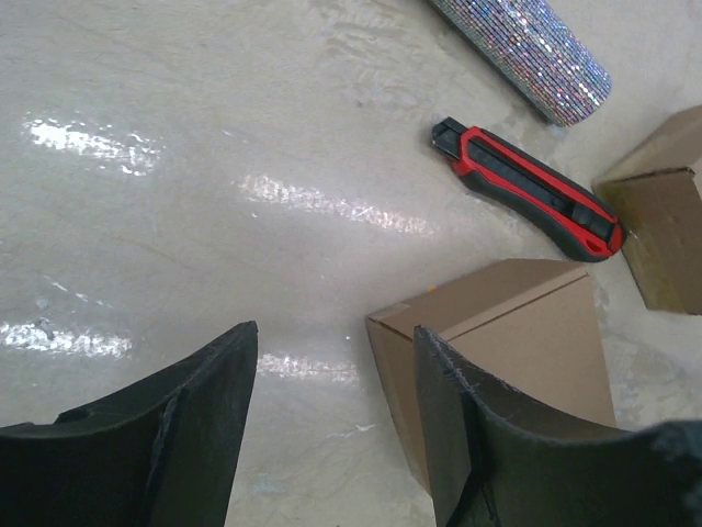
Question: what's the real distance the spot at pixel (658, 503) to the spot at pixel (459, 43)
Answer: roughly 270 mm

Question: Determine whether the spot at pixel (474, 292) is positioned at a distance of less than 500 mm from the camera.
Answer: Yes

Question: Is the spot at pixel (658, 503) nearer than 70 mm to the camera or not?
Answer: Yes

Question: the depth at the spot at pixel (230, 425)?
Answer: It's about 119 mm away.

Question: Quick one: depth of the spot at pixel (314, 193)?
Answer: Its depth is about 231 mm.

